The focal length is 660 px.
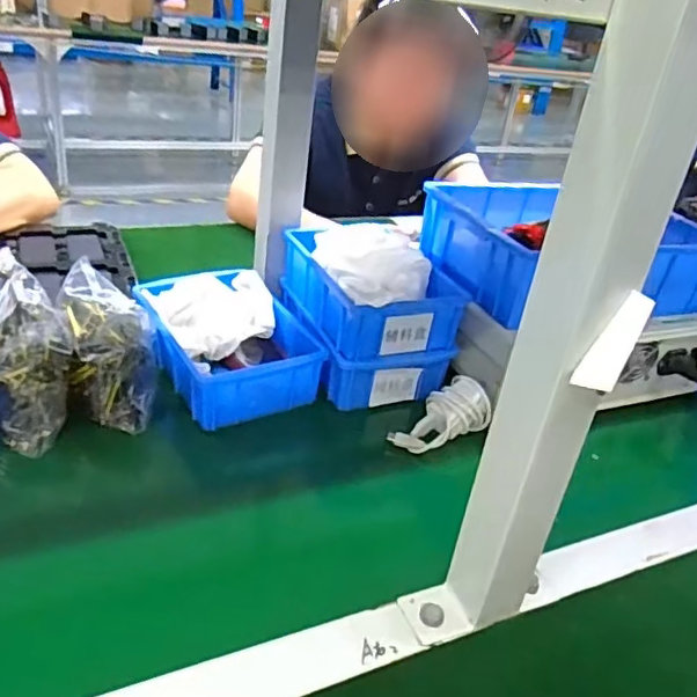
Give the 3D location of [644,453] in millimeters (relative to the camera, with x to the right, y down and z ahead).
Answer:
(367, 130, 824)

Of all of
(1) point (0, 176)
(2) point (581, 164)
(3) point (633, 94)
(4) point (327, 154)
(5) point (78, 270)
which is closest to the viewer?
(3) point (633, 94)

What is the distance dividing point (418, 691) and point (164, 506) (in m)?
0.36

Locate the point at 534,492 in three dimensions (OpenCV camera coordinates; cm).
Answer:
(11.4, 8.8, 40.6)

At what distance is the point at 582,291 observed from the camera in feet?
1.11

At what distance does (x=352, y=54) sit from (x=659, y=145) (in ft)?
2.90

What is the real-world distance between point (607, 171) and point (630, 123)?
0.93 inches

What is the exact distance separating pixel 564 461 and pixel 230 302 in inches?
16.27

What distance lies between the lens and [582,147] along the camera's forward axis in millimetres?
325

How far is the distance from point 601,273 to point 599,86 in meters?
0.09

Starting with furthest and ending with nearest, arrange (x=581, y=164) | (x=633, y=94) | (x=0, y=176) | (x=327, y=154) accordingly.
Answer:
1. (x=327, y=154)
2. (x=0, y=176)
3. (x=581, y=164)
4. (x=633, y=94)

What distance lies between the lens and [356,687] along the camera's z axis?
16.40 inches

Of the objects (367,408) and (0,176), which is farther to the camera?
(0,176)

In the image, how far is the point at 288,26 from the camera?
655 millimetres

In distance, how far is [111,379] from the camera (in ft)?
1.95

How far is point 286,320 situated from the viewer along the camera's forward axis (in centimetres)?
70.3

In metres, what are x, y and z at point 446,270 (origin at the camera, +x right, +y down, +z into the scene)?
(0.109, -0.087, 0.742)

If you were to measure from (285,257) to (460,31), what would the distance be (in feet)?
1.85

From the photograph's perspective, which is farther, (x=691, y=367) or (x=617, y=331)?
(x=691, y=367)

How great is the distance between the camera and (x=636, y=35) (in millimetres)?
291

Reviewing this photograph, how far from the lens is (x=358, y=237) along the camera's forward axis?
740 millimetres

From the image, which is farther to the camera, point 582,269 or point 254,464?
point 254,464

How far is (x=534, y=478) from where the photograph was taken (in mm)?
398
